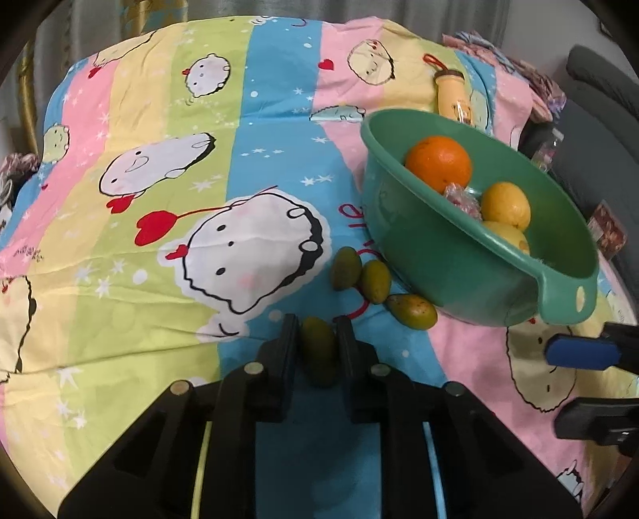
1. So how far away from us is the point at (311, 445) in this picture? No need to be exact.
Around 9 cm
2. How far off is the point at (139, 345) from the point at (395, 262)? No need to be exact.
Around 16 cm
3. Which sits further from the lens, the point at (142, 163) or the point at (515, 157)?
The point at (142, 163)
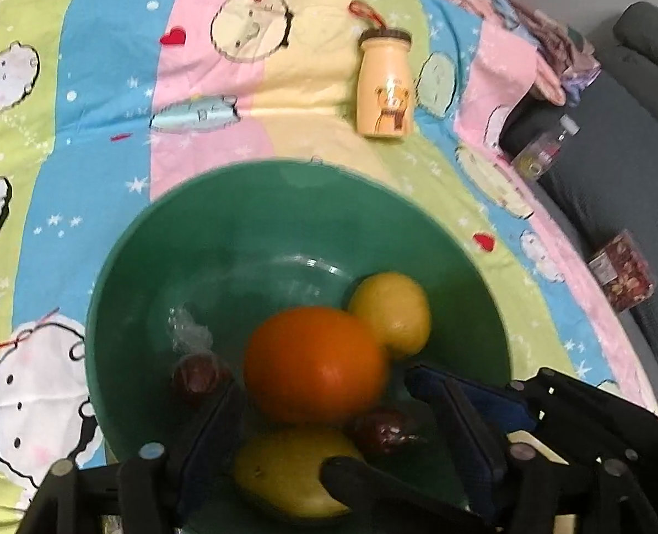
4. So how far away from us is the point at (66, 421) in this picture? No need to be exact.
Around 14 cm
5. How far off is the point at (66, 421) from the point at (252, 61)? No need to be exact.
Around 37 cm
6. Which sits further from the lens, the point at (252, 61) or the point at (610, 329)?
The point at (610, 329)
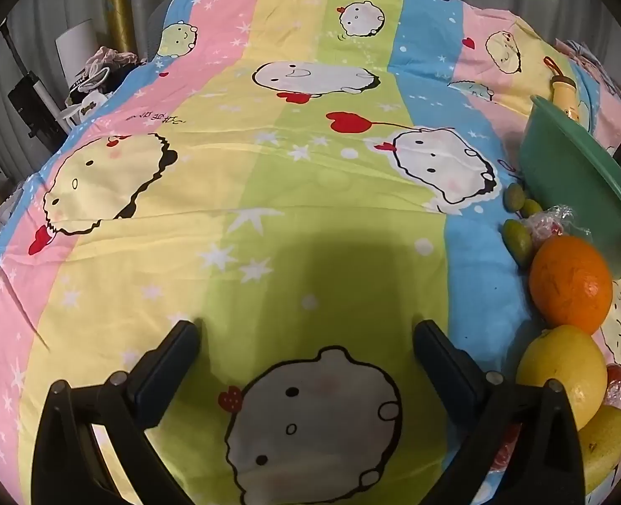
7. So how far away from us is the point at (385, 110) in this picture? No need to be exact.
Around 22 cm
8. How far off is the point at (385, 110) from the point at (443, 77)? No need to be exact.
Around 25 cm
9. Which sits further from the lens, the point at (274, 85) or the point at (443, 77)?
The point at (443, 77)
